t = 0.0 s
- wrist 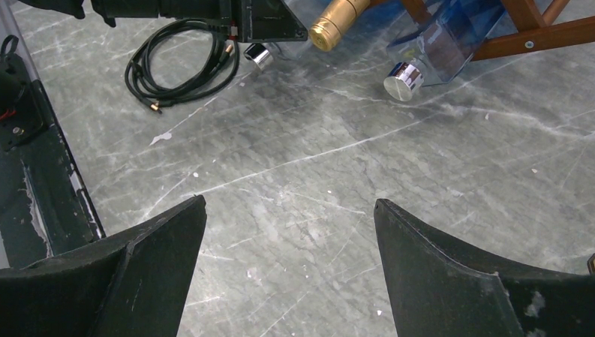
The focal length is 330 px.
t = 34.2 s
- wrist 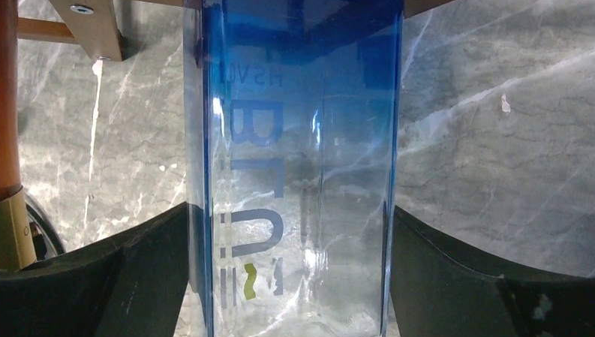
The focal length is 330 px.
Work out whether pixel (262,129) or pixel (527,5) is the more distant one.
I think pixel (527,5).
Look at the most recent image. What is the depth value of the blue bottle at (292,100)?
It's about 9.8 centimetres away.
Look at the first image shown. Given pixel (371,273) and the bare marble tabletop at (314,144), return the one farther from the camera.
The bare marble tabletop at (314,144) is the farther one.
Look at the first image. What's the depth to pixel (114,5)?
Pixel (114,5) sits about 30.4 centimetres away.
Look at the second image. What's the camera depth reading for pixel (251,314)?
Approximately 10.6 centimetres.
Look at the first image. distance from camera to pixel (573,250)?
Somewhere near 30.6 centimetres.
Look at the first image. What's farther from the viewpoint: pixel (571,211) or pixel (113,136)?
Pixel (113,136) is farther.
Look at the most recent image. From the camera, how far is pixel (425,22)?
About 15.6 centimetres.
